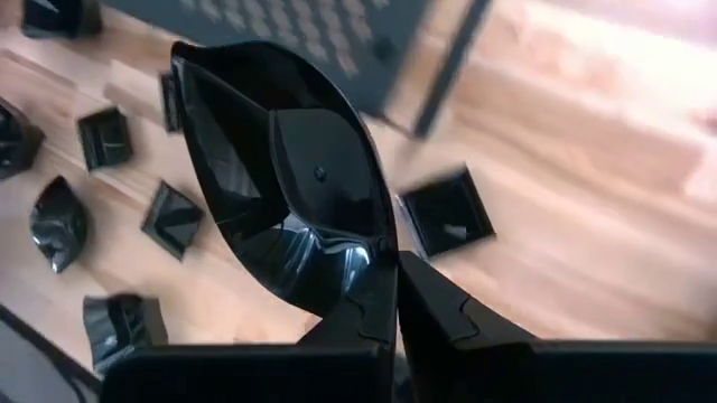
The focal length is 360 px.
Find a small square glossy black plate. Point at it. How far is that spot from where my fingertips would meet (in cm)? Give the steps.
Where the fingertips would meet: pixel (400, 263), depth ~ 10.9 cm
Small square glossy black plate: pixel (441, 206), depth ~ 29.8 cm
Ahead = object depth - fingertip depth = 29.8 - 10.9 = 18.9 cm
Right of the fingertips ~ 5.2 cm
Down from the fingertips ~ -1.5 cm
Total distance = sqrt(ahead**2 + right**2 + down**2) = sqrt(18.9**2 + 5.2**2 + (-1.5)**2) = 19.7 cm
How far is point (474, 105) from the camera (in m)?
0.294
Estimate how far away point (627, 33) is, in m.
0.260
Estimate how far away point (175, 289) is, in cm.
39.2
